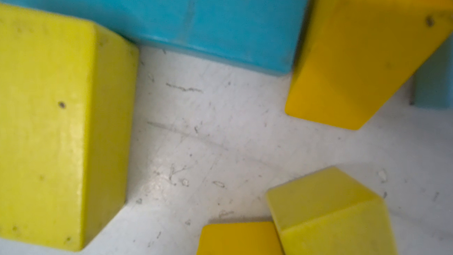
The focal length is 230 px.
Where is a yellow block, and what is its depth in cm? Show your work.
Pixel: (57, 67)
Opposite edges: (37, 244), (59, 15)
Size in pixels = √((59 − 37)² + (244 − 15)²) = 230 px
Real size ≈ 5.8 cm
Depth = focal length × real size / size in pixels = 230 × 5.8 / 230 = 5.8 cm
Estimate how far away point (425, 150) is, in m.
0.090
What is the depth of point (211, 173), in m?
0.093
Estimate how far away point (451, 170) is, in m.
0.091
